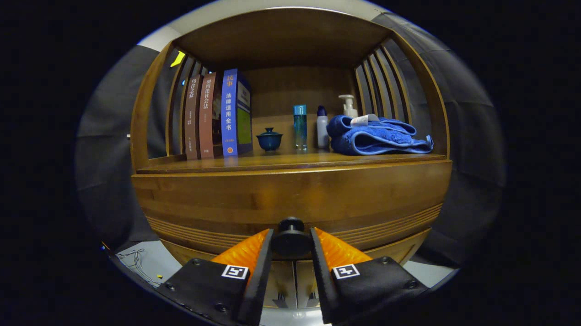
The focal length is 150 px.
**Estimate the distance between the camera and the small lidded blue cup near (270, 138). Tell me briefly.**
Depth: 37.8 centimetres.

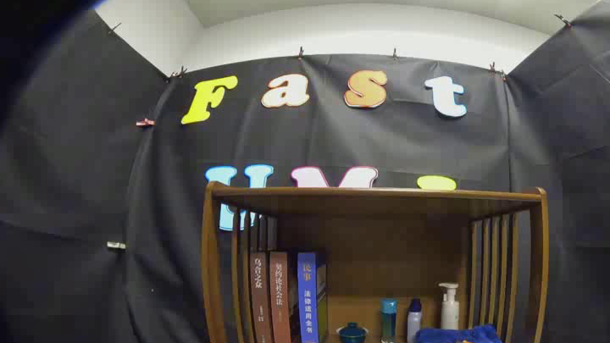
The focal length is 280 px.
**Estimate the distance between the camera and the point at (346, 307). Tell me briefly.**
Depth: 62.8 centimetres.

